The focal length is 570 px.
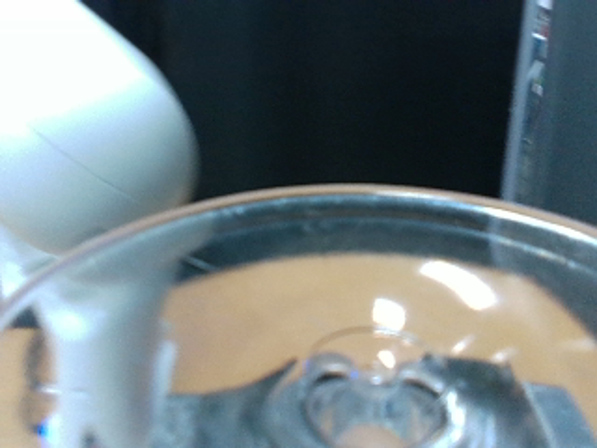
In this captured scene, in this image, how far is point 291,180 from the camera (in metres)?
0.716

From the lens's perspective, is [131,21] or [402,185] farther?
[402,185]

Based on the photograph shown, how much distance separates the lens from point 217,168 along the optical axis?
70.5cm

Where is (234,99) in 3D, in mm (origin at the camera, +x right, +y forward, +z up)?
(-87, 671, 145)

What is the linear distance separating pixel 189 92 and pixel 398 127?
25.3cm

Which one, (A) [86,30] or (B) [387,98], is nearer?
(A) [86,30]

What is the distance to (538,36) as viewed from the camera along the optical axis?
0.651 metres

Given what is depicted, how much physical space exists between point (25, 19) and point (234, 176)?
41.7 centimetres

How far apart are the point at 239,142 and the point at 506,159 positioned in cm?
33.5

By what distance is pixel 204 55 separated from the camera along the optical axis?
2.126ft

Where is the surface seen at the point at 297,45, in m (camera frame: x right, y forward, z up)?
(-0.012, 0.650, 0.201)

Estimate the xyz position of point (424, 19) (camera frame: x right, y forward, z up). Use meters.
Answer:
(0.131, 0.647, 0.229)

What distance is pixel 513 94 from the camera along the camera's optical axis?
690 mm

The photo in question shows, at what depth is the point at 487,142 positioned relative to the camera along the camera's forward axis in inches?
28.01

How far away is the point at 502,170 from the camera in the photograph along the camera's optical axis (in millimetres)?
729

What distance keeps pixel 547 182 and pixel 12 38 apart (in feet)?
1.942

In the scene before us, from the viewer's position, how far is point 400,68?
0.668m

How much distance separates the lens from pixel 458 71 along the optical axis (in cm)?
67.4

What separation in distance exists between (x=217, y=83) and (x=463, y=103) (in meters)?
0.294

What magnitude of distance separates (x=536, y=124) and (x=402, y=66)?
6.97 inches

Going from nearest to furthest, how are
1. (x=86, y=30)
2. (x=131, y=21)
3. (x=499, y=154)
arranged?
(x=86, y=30), (x=131, y=21), (x=499, y=154)

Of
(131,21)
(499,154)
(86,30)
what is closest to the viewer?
(86,30)
